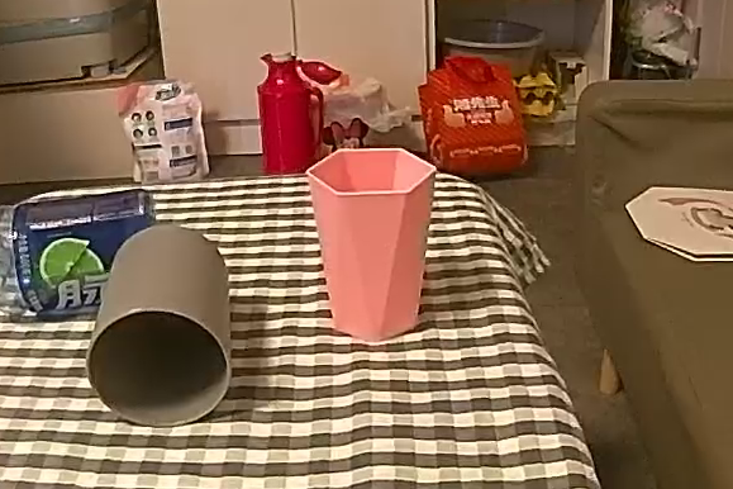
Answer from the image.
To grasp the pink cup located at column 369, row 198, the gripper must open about 55 millimeters.
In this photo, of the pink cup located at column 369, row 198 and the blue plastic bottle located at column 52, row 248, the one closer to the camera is the pink cup.
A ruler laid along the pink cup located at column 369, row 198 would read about 109 millimeters.
